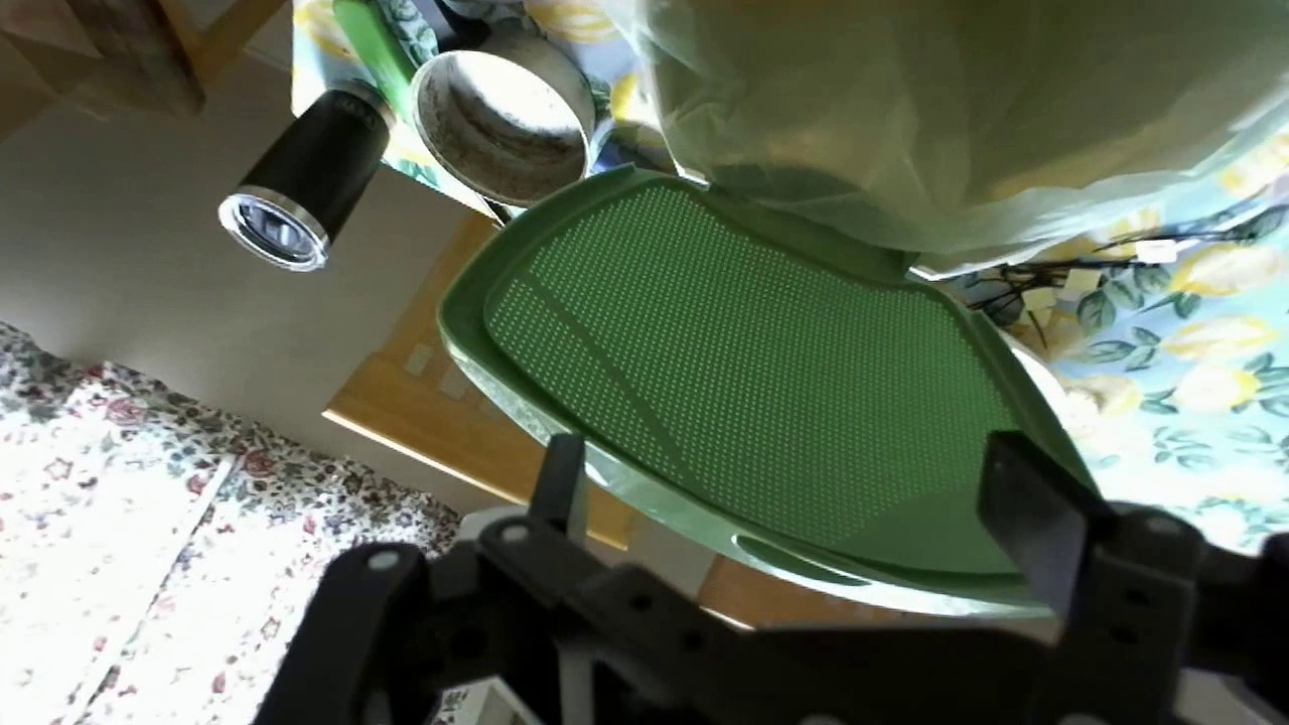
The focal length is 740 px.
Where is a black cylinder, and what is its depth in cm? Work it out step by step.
Location: (319, 171)
Edge pixels: (255, 254), (384, 104)
Apparent size = sqrt((384 - 255)^2 + (254 - 104)^2) = 198 px
True size ≈ 17.8 cm
Depth = focal length * true size / apparent size = 740 * 17.8 / 198 = 66.5 cm
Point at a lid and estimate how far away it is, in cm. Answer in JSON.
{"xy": [755, 363], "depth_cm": 31.4}
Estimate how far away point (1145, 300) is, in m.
0.631
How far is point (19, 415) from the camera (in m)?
1.140
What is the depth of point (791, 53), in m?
0.362
